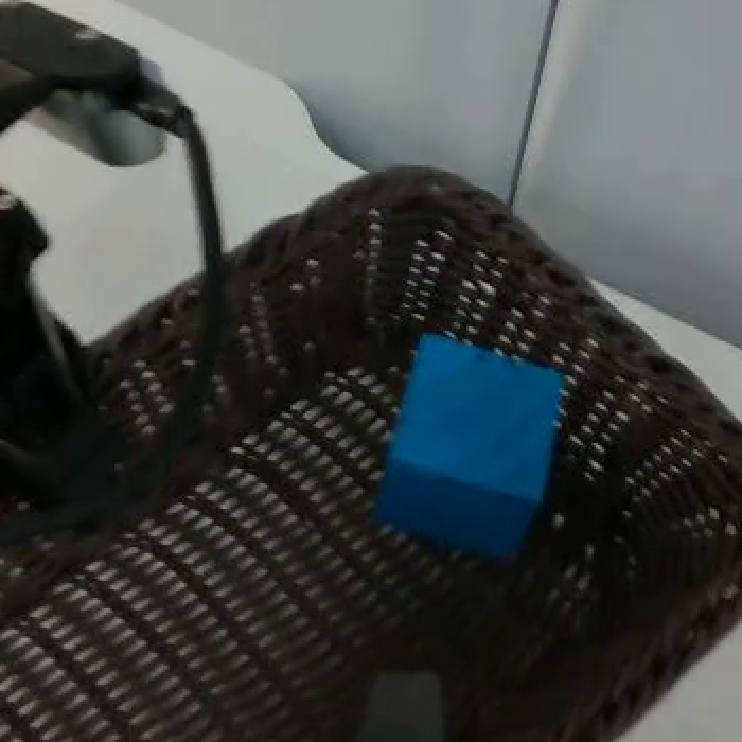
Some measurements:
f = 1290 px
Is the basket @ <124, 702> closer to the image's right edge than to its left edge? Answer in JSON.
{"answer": "no"}
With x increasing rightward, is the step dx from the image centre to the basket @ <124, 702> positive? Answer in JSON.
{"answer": "no"}
